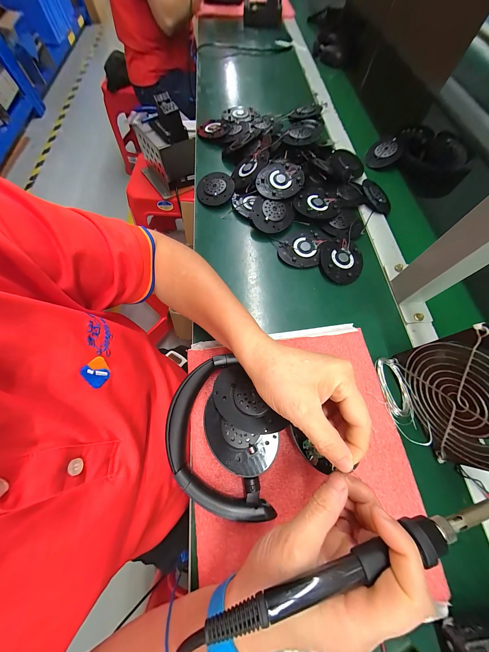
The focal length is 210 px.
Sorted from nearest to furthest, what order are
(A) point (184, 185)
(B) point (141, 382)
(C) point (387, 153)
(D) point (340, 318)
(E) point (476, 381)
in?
(E) point (476, 381) → (B) point (141, 382) → (D) point (340, 318) → (C) point (387, 153) → (A) point (184, 185)

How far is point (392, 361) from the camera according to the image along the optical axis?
274 mm

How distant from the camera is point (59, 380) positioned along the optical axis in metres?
0.160

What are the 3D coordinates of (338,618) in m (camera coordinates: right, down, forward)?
(0.052, 0.162, 0.117)

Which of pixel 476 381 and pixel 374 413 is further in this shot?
pixel 374 413

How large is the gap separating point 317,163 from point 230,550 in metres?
0.563

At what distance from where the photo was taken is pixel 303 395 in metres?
0.155

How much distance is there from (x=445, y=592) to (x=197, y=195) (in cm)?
58.5

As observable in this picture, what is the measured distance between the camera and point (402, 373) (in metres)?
0.261

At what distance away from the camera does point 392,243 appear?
357 mm

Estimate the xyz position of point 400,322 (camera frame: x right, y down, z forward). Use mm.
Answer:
(223, -5, 301)

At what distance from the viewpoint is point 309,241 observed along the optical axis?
1.115ft

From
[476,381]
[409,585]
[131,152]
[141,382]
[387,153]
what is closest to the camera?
[409,585]

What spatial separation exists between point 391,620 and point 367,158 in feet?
2.128

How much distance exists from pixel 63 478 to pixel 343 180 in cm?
53.7

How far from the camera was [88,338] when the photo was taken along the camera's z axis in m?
0.188

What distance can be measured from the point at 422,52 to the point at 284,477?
1.608 m

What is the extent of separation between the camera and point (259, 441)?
21.1 cm

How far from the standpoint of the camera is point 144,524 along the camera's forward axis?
268mm

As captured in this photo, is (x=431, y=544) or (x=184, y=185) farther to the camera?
(x=184, y=185)

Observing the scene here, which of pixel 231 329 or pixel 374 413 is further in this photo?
pixel 374 413

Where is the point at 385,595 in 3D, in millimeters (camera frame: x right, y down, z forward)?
(77, 147, 115)

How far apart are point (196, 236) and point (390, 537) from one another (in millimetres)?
396
